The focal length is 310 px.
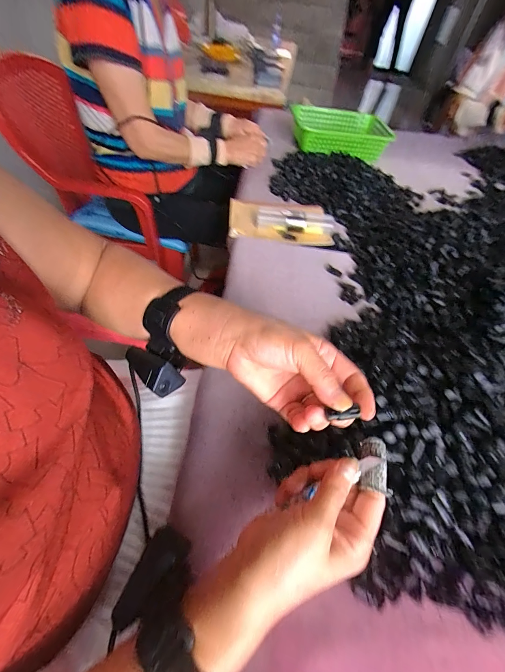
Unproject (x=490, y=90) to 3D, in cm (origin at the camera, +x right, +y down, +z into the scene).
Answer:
(87.2, -90.1, 112.7)

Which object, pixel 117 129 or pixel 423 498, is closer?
pixel 423 498

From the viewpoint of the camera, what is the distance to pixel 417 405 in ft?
1.123

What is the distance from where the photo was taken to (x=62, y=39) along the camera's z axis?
23.75 inches

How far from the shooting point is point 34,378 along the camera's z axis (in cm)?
21.4

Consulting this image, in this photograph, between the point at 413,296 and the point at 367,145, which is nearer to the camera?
the point at 413,296

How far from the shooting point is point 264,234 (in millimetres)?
634

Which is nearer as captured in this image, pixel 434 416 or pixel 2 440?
pixel 2 440

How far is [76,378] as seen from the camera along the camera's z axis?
0.241 metres

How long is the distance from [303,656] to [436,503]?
17.0 cm

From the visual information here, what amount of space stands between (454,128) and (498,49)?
0.806 feet

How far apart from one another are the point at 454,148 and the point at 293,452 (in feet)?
5.066

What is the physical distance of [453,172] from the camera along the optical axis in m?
1.012

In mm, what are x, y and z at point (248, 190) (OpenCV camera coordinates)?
(-11, -376, 796)

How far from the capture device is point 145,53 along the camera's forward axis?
24.38 inches

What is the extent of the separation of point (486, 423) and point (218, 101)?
1891 millimetres

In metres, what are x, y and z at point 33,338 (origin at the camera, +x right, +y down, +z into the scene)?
(-0.153, 0.002, 0.215)

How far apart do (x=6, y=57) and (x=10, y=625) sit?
1049mm

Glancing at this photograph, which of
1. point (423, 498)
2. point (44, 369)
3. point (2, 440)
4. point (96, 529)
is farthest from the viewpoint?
point (423, 498)

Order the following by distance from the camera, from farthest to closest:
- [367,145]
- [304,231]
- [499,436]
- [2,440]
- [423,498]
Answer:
[367,145]
[304,231]
[499,436]
[423,498]
[2,440]

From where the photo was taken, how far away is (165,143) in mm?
699

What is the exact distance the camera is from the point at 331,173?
2.673 feet

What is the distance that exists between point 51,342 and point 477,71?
1629 mm
